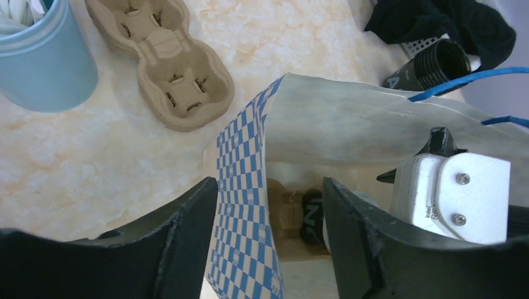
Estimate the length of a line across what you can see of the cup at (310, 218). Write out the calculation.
True size ≈ 8.1 cm
Edges: (308, 189), (313, 247)
Size in pixels = √((313 - 308)² + (247 - 189)²) = 58 px
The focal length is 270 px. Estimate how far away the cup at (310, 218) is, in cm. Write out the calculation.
Distance = focal length × true size / size in pixels = 270 × 8.1 / 58 = 37.7 cm
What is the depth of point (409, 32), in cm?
50.8
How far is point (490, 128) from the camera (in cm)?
20.7
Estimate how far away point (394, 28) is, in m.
0.534
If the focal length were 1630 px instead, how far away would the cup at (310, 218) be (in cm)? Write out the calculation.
Distance = focal length × true size / size in pixels = 1630 × 8.1 / 58 = 227.6 cm
